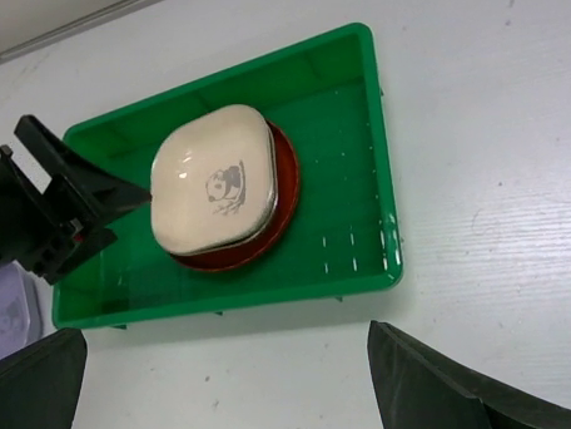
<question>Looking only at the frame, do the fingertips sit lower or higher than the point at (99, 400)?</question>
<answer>Higher.</answer>
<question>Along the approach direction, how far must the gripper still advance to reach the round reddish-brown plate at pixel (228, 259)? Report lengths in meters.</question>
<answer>Approx. 0.241 metres.</answer>
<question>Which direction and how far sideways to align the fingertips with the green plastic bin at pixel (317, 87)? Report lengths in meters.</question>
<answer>Right: 0.084 metres.</answer>
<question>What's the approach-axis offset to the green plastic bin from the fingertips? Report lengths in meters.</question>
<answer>Approx. 0.388 metres.</answer>
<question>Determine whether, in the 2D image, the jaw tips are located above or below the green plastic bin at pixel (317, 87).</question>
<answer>Below.</answer>
